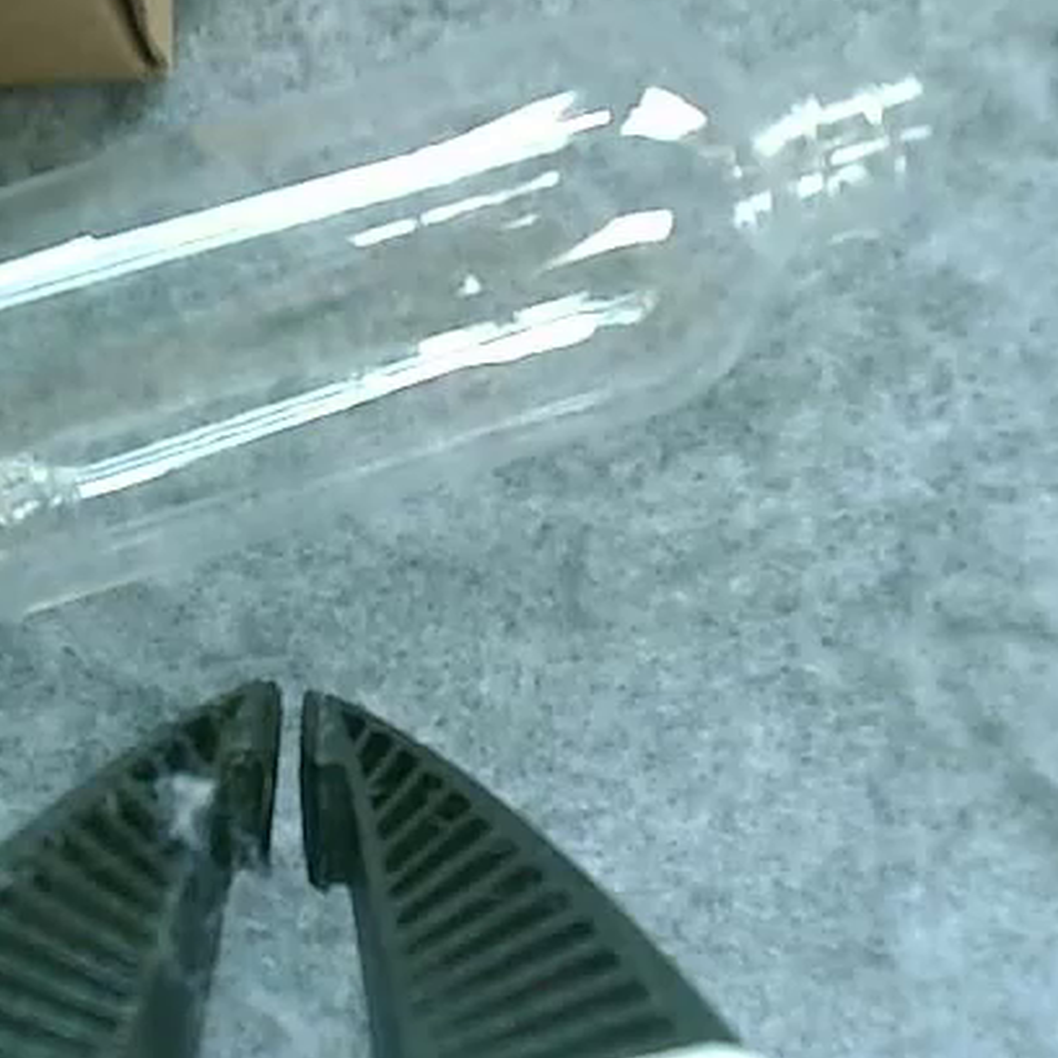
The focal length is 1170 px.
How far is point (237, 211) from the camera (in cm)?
14.4
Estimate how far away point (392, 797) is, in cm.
10.6
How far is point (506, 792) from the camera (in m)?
0.134
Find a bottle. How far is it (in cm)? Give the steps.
Location: (71, 382)
Opposite edges: (309, 99), (427, 472)
Span in the image = sqrt((427 - 309)**2 + (472 - 99)**2) = 391 px
Actual span ~ 4.9 cm
Depth = focal length * actual span / span in the image = 1170 * 4.9 / 391 = 14.7 cm
